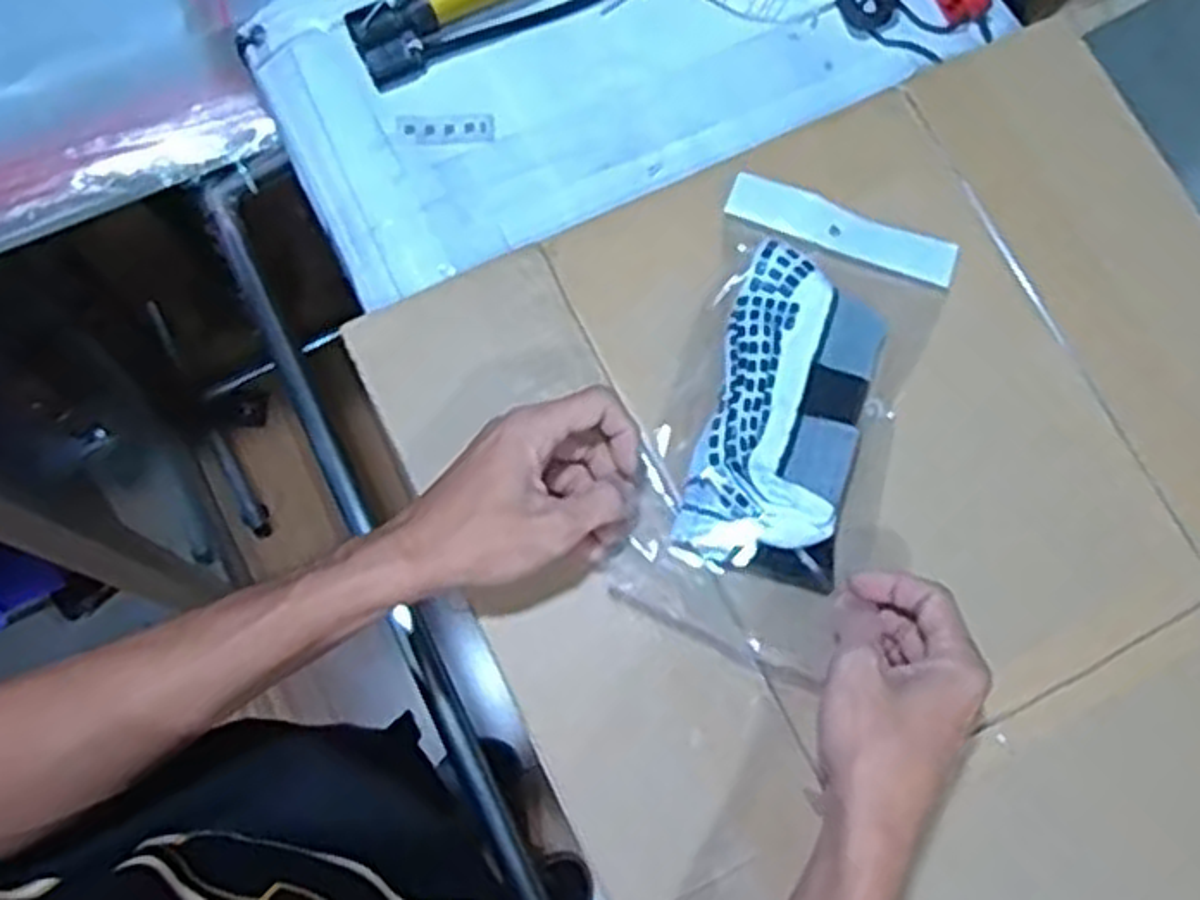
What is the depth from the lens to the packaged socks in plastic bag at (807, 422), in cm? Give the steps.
Opposite edges: (850, 208), (711, 642)
Real size across the view ≈ 25.5 cm
Apparent size = √((850 − 711)² + (642 − 208)²) = 456 px
Focal length ≈ 1070 px
Distance from the camera = focal length × real size / apparent size = 1070 × 25.5 / 456 = 59.8 cm
